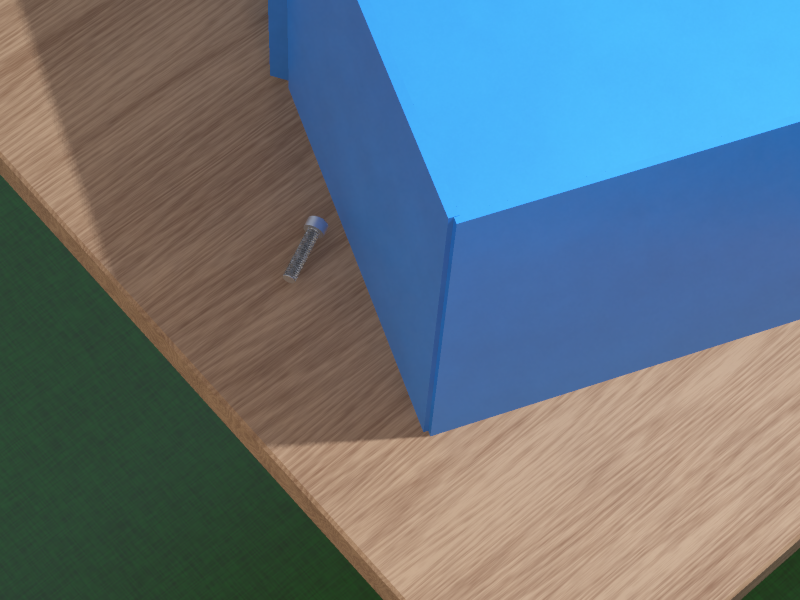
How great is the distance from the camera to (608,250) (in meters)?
1.035

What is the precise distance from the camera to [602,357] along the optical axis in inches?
45.32

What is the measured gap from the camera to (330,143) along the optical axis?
1.181 meters

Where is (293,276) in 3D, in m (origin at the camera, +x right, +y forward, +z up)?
(-0.058, 1.195, 0.013)

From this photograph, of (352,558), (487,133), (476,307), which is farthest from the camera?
(352,558)

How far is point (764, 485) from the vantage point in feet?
3.801

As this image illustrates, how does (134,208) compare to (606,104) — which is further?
(134,208)

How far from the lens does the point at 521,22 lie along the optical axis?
1.003 metres

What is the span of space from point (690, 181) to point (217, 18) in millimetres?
385

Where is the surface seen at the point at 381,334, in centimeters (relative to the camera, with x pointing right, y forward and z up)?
(-1.0, 119.0, -1.9)

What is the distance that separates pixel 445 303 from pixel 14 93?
0.351m

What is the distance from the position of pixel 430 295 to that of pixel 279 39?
0.246 m

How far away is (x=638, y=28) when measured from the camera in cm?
100.4

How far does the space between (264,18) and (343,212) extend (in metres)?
0.147

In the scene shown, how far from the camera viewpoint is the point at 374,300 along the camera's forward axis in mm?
1191

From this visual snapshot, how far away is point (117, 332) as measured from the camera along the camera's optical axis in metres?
1.880

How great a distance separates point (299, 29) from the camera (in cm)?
117.0

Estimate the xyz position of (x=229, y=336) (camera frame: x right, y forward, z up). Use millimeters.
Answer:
(-93, 1187, -20)

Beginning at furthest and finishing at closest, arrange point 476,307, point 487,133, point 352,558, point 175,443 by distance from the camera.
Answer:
point 175,443
point 352,558
point 476,307
point 487,133

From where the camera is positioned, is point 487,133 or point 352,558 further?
point 352,558

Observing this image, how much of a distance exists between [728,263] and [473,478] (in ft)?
0.584

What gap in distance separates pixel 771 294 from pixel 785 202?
10.9cm
